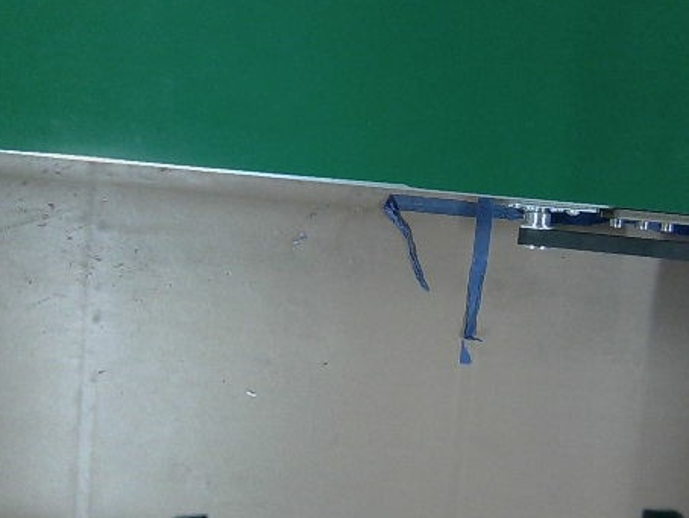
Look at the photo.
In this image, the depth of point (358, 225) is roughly eighteen inches.
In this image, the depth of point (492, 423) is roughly eighteen inches.
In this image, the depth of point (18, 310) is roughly eighteen inches.
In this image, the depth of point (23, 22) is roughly fifteen inches.
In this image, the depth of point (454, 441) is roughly eighteen inches.
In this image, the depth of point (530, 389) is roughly eighteen inches.
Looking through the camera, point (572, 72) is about fifteen inches away.
